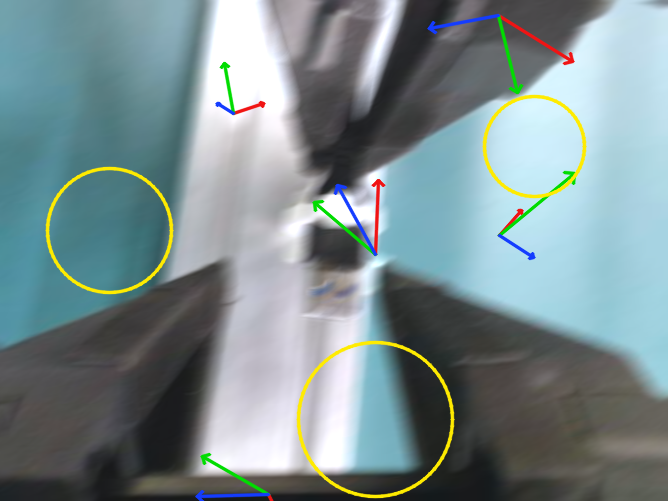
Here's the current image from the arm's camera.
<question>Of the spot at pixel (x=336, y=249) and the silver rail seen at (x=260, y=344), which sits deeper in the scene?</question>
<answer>The silver rail seen at (x=260, y=344).</answer>
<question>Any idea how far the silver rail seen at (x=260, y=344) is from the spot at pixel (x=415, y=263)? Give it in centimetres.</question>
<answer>6 centimetres.</answer>
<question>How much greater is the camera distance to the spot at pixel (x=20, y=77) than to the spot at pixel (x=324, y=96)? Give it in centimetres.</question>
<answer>10 centimetres.</answer>
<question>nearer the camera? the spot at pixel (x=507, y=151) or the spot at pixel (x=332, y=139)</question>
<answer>The spot at pixel (x=332, y=139).</answer>
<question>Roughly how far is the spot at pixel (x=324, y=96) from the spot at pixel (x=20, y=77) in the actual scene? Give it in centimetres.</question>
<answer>14 centimetres.</answer>
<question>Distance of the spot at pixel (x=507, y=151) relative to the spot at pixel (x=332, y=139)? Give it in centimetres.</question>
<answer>11 centimetres.</answer>
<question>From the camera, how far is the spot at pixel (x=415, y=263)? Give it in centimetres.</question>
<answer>23 centimetres.</answer>
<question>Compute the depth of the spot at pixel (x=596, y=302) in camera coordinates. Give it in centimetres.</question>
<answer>23 centimetres.</answer>
